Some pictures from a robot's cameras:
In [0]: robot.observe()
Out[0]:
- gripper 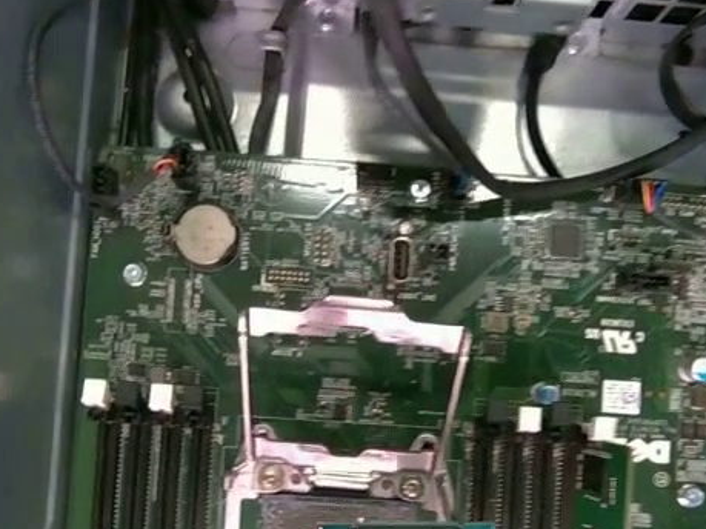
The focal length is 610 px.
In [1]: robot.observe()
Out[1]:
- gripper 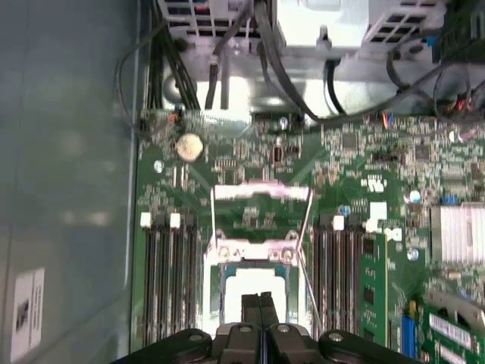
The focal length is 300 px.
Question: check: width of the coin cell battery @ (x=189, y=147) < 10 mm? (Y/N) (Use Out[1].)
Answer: N

